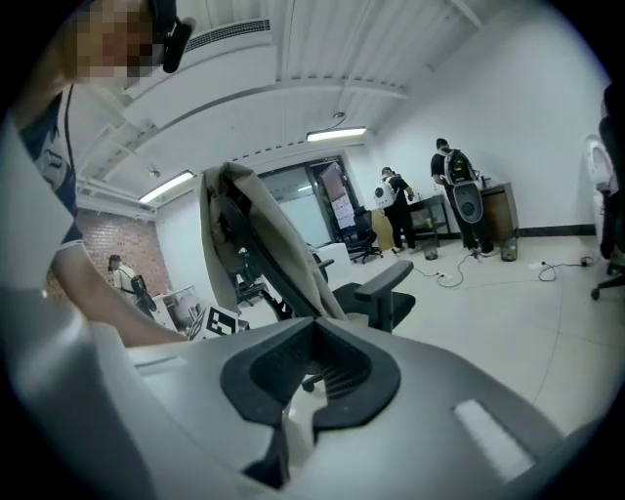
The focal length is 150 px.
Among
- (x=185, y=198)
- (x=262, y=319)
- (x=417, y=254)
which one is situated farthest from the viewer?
(x=185, y=198)

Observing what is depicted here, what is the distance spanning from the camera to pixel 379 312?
432 mm

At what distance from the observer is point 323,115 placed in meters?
2.19

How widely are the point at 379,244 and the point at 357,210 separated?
0.91 meters

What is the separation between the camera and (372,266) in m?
2.53

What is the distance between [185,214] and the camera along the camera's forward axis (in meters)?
2.55

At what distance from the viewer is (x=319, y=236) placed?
3.49 metres

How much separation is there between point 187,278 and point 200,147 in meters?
2.60

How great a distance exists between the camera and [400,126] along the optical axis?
2192 mm

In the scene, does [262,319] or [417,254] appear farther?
[417,254]

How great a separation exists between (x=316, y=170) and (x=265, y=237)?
376.6cm

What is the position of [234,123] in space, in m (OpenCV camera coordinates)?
(-1.252, -1.906, 1.710)

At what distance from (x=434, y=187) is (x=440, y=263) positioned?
1.49 meters

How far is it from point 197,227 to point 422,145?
4635 mm

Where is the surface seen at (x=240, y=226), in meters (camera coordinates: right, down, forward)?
(-0.172, -0.048, 0.314)

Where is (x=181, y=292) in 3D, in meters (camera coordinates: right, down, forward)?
(-2.492, 0.836, 2.107)

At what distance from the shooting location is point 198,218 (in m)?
2.62

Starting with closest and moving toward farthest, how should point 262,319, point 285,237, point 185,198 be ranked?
1. point 285,237
2. point 262,319
3. point 185,198

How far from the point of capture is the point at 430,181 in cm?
215.5

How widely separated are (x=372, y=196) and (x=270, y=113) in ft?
8.79

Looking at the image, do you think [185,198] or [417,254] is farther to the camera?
[185,198]

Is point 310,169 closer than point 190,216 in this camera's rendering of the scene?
No

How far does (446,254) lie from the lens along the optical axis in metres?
1.70
